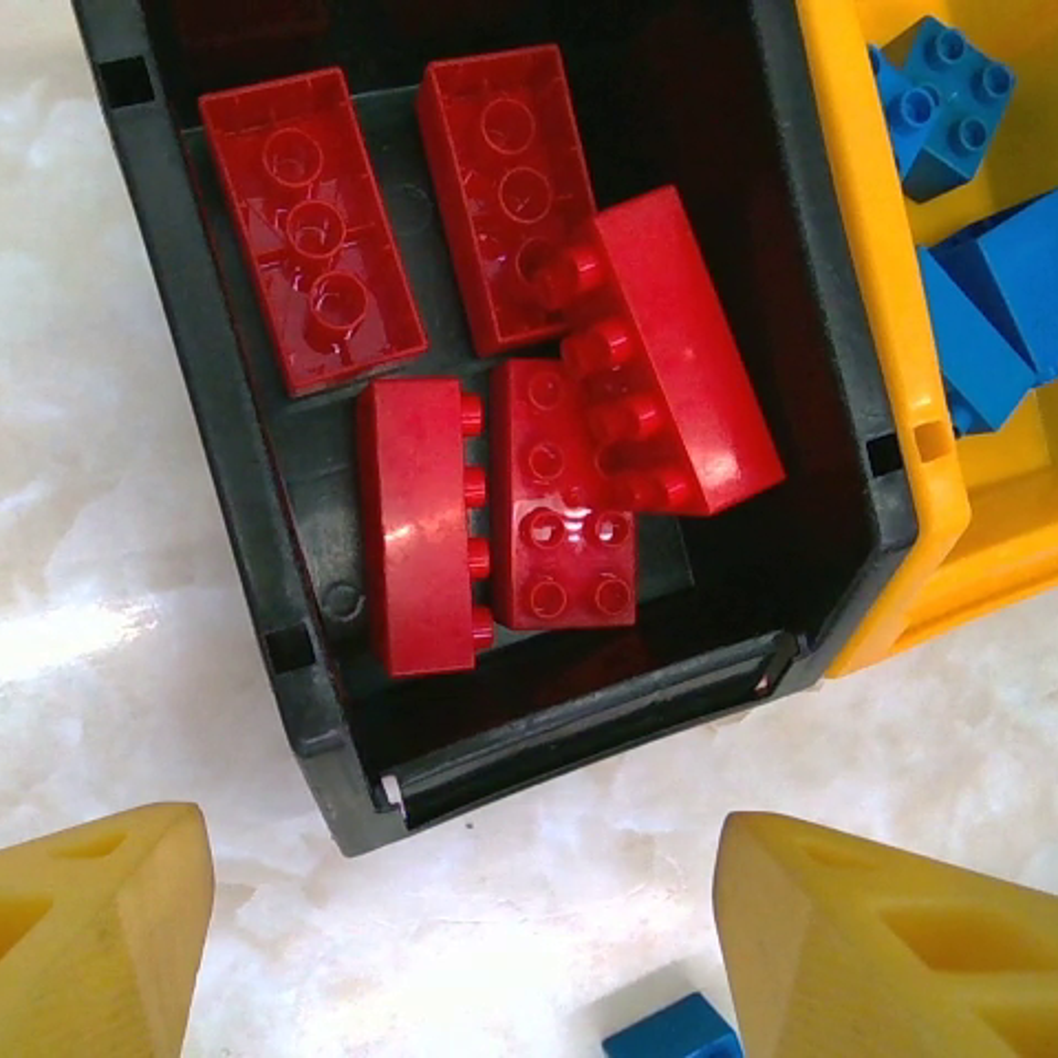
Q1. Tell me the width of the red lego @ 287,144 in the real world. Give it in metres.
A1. 0.03 m.

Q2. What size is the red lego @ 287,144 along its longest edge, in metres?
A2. 0.06 m.

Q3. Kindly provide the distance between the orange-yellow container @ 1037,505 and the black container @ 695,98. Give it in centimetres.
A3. 14 cm.

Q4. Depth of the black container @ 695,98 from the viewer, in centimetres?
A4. 17 cm.

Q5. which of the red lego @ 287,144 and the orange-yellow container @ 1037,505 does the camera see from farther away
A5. The orange-yellow container.

